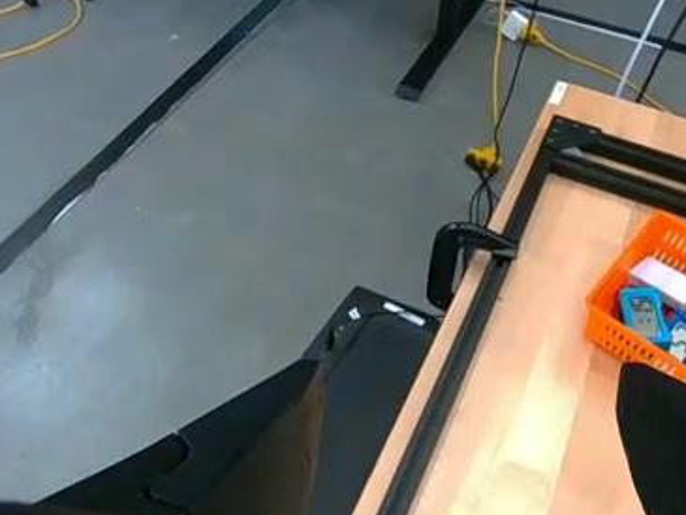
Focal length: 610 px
<question>Can you tell me whether the surface at (406, 292) or the surface at (365, 121) is closer to the camera? Answer in a sentence.</question>
<answer>In the depth comparison of the surface at (406, 292) and the surface at (365, 121), the closer one is the surface at (406, 292).</answer>
<question>Which is closer to the camera if you compare the surface at (316, 121) and the surface at (425, 316)? Answer in a sentence.</question>
<answer>Out of the surface at (316, 121) and the surface at (425, 316), closest to the camera is the surface at (425, 316).</answer>
<question>Depth of the surface at (19, 42) from the viewer (metres)? Answer in a sentence.</question>
<answer>The surface at (19, 42) is at a depth of 2.44 m.</answer>
<question>distance camera the surface at (331, 346)
(in metres) Answer in a sentence.</question>
<answer>From the look of it, the surface at (331, 346) is 0.98 m from the camera.</answer>
<question>Measure the straight-line distance from the surface at (331, 346) to the surface at (316, 121). (in metres) Answer in a sentence.</question>
<answer>As the crow flies, the surface at (331, 346) to the surface at (316, 121) is 1.28 m.</answer>
<question>What's the depth to the surface at (483, 399) (metres)? Answer in a sentence.</question>
<answer>Measured from the camera, the surface at (483, 399) is 0.51 m away.</answer>
